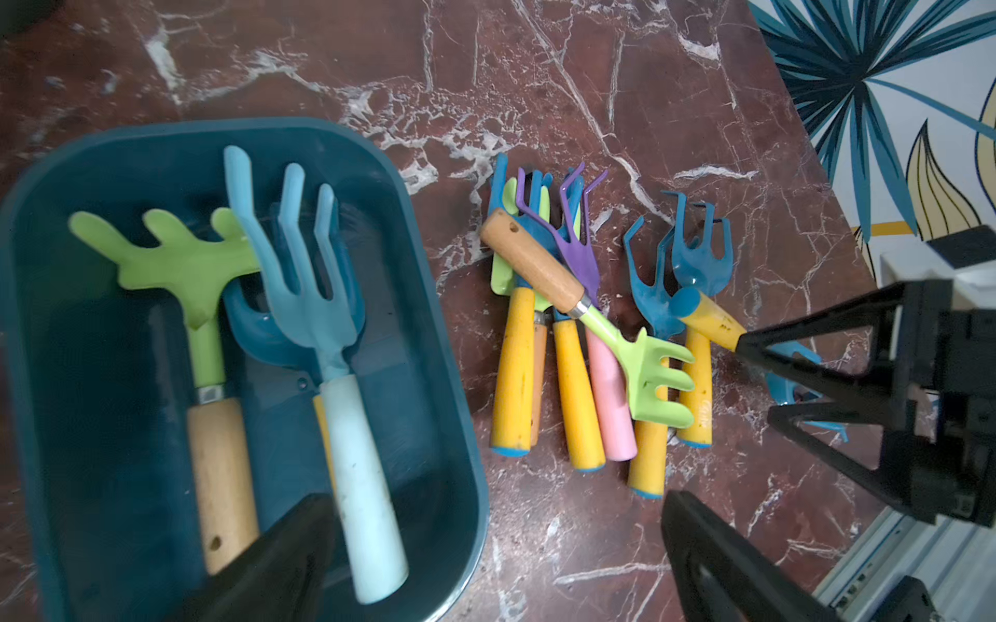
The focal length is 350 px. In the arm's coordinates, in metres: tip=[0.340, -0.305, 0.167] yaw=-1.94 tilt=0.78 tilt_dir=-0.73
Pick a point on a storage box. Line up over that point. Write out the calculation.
Storage box: pixel (438, 323)
Going straight down, the gripper lands at: (423, 446)
Offset right in the picture ≈ -0.004 m
Offset up in the picture ≈ 0.065 m
Picture right, in the arm's axes = (cos(yaw), sin(yaw)) = (cos(-1.94), sin(-1.94)) = (-0.361, -0.933)
Picture up, in the arm's axes = (-sin(yaw), cos(yaw)) = (0.933, -0.361)
Move = offset right × picture right + offset up × picture up = -0.004 × (-0.361, -0.933) + 0.065 × (0.933, -0.361) = (0.062, -0.020) m
Goal = tip + move = (0.340, -0.305) + (0.062, -0.020) = (0.402, -0.325) m
Distance to move = √(0.062² + (-0.020)²) = 0.065 m
Lined up before moving (within 0.02 m)? 0.065 ≥ 0.02, so no
